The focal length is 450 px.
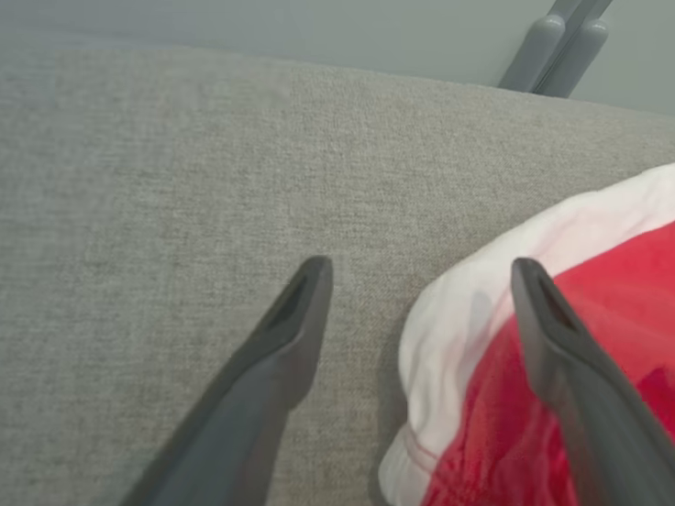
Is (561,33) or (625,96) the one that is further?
(625,96)

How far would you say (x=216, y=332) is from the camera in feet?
0.411

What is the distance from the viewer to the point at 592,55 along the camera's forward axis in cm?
49.5

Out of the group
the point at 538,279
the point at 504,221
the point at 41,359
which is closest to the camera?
the point at 538,279

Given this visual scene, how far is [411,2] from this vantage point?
0.446 meters

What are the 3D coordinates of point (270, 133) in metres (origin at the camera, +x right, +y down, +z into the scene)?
(-0.024, -0.043, 0.166)

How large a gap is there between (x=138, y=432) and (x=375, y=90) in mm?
151

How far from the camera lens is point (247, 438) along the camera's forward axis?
71mm

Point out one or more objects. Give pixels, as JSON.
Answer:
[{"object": "white band", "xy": [449, 346]}]

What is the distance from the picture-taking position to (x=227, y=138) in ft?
0.529

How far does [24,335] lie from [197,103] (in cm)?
9.3

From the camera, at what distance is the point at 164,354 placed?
121mm

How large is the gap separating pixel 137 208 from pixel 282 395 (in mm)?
86

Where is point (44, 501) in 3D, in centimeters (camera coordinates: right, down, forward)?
(-6.3, 5.4, 10.3)

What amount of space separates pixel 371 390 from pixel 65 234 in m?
0.095

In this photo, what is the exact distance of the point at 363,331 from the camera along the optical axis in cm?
13.1

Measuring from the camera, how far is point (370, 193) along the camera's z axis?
0.157 metres

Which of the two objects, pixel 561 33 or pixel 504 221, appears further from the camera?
pixel 561 33
